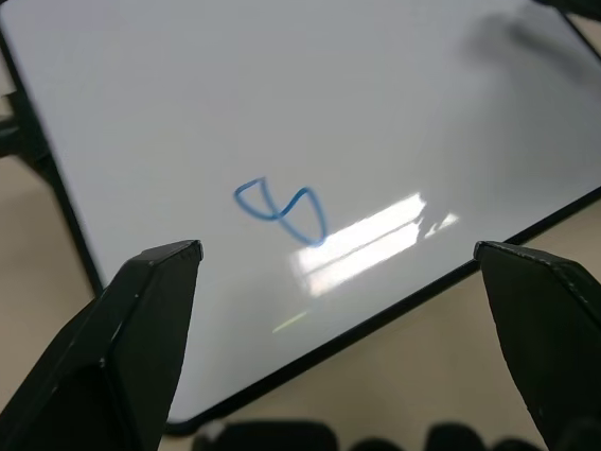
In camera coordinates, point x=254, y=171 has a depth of 0.183 m.
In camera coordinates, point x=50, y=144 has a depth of 0.166 m.
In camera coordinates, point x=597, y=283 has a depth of 0.071 m.
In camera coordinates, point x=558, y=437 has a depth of 0.072 m.
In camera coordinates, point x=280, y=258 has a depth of 0.171 m.
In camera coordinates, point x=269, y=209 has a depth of 0.178 m.
